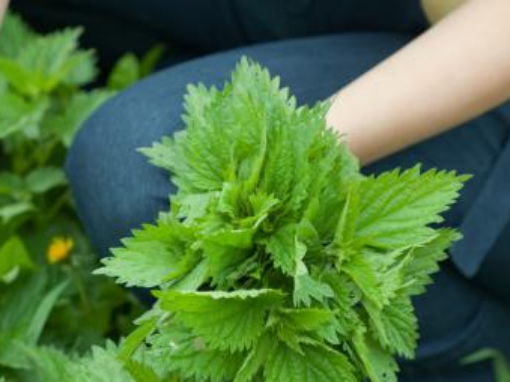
What depth does the camera see the green leaf at (223, 315) at (cm)? Reply in plain English.
Answer:
The depth of the green leaf at (223, 315) is 118.4 cm.
Looking at this photo, what's the depth of pixel (294, 230) (cm)? Reply in plain English.
Answer:
Measured from the camera, pixel (294, 230) is 118.8 cm away.
depth of the harvested nettle bunch
(Unit: cm) Reply in plain English.
Answer:
Measured from the camera, the harvested nettle bunch is 118.5 cm away.
Depth estimate for pixel (474, 220), please. (Unit: cm) Reply in plain English.
Answer:
In camera coordinates, pixel (474, 220) has a depth of 147.3 cm.
Estimate depth: pixel (429, 151). (Unit: cm) Reply in plain English.
Answer:
The estimated depth of pixel (429, 151) from the camera is 146.1 cm.
Depth to pixel (319, 163), please. (Unit: cm) Reply in plain English.
Answer:
Pixel (319, 163) lies at roughly 118.9 cm from the camera.
